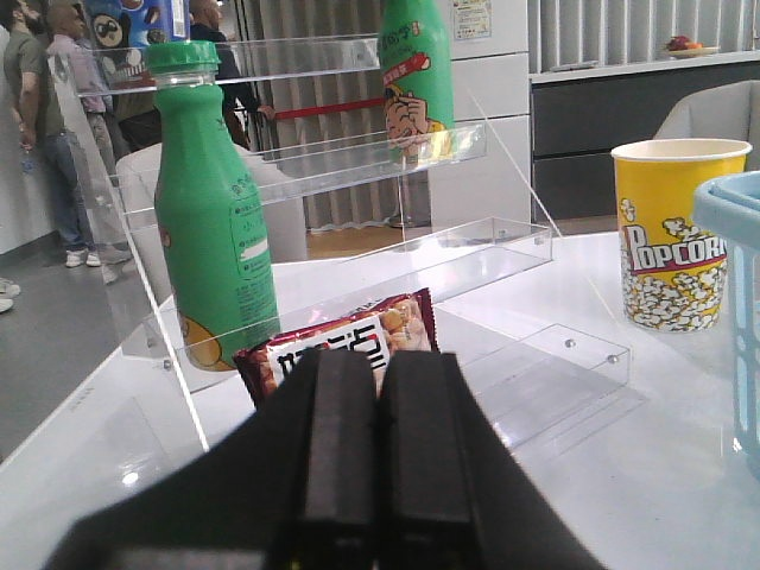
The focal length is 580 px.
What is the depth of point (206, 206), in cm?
35.0
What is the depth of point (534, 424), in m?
0.457
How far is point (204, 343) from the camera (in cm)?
36.9
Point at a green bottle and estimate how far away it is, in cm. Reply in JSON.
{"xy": [211, 227], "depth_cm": 35.3}
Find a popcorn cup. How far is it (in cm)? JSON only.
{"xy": [671, 232], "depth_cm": 53.7}
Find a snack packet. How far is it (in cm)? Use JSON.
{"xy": [344, 337], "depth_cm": 36.9}
